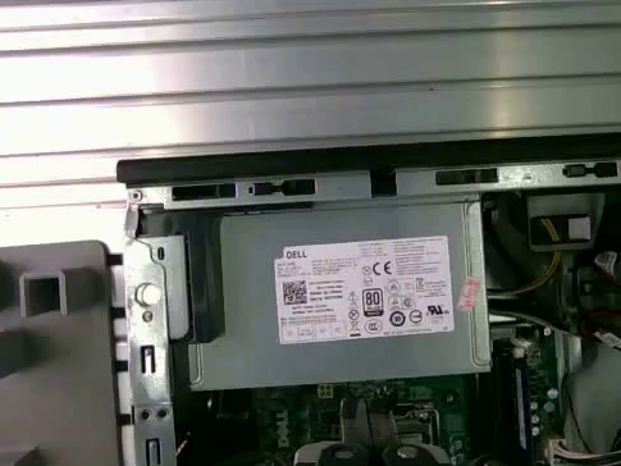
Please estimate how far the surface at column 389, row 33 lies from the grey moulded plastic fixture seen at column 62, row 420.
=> Around 37.7 centimetres, point to point.
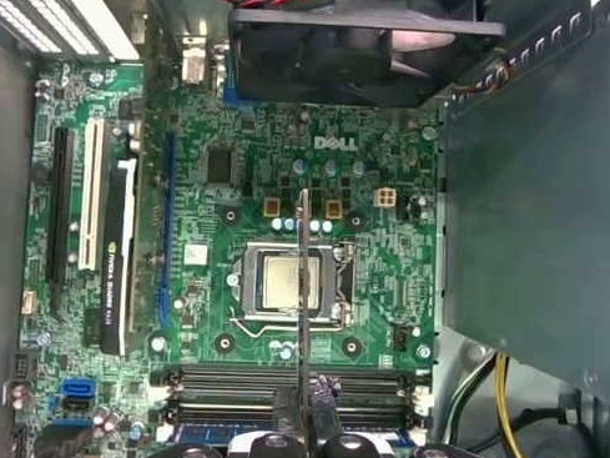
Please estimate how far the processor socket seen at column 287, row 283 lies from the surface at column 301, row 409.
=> Around 14.9 centimetres, point to point.
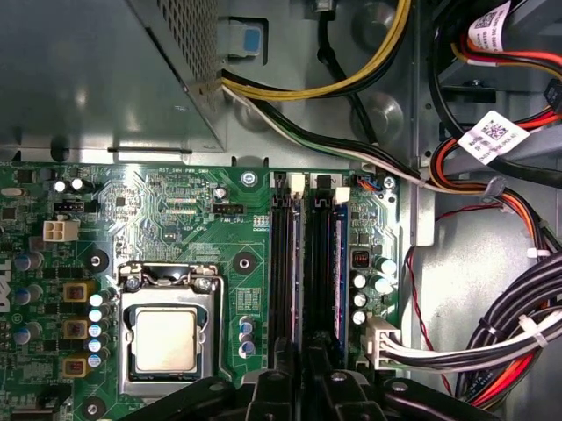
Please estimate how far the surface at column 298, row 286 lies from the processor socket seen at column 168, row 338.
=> Around 7.0 centimetres, point to point.
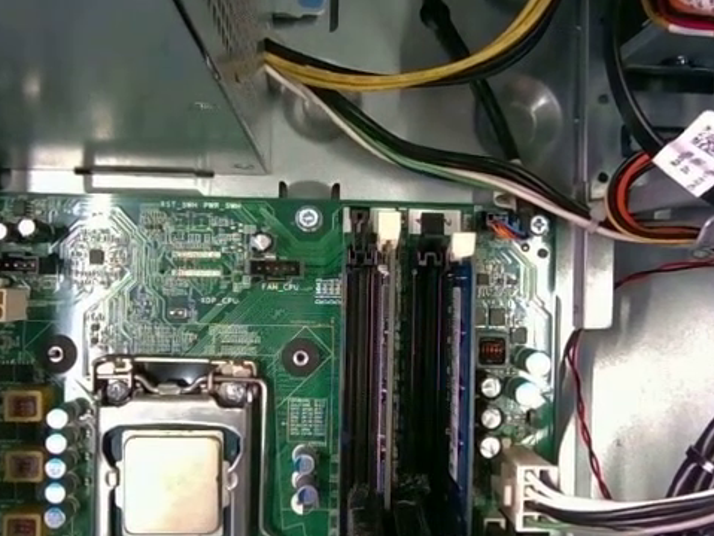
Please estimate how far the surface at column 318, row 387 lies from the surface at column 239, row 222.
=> Around 5.7 centimetres, point to point.
